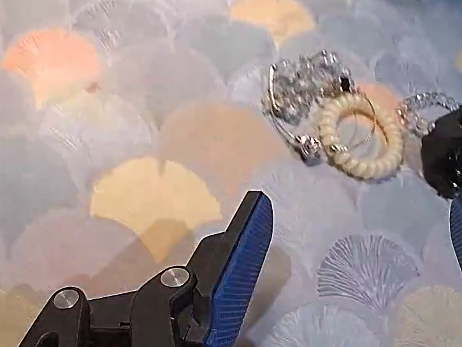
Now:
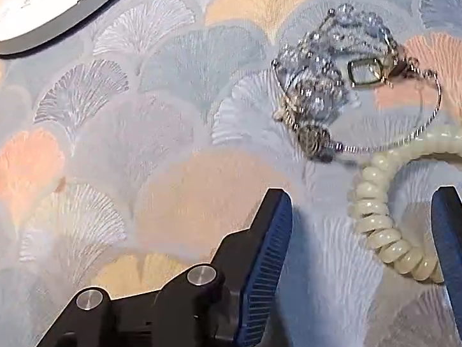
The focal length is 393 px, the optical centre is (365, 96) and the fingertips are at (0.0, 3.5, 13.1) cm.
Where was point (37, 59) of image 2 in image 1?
out of view
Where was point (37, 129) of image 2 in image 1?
[74, 34]
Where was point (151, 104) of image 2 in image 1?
[184, 56]
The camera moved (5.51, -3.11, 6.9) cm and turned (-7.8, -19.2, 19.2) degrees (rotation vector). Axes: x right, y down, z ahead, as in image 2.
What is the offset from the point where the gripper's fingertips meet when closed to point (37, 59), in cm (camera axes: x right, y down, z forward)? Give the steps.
In image 1: out of view, so can't triangulate
Depth by eye ≈ 16.2 cm
Right of the camera ≈ -18.2 cm
Down from the camera ≈ -2.1 cm
From the fingertips = (right, down, depth) − fingertips = (-18.2, -2.1, 16.2) − (0.0, 3.5, 13.1) = (-18.2, -5.6, 3.1) cm
Would the fingertips close on that exact spot? no
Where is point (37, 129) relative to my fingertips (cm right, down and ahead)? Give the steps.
In image 1: (74, 34)
Lens distortion: too large to triangulate
Depth by eye ≈ 13.8 cm
Right of the camera ≈ -15.5 cm
Down from the camera ≈ 1.6 cm
From the fingertips = (right, down, depth) − fingertips = (-15.5, 1.6, 13.8) − (0.0, 3.5, 13.1) = (-15.5, -1.9, 0.7) cm
Would the fingertips close on that exact spot? no
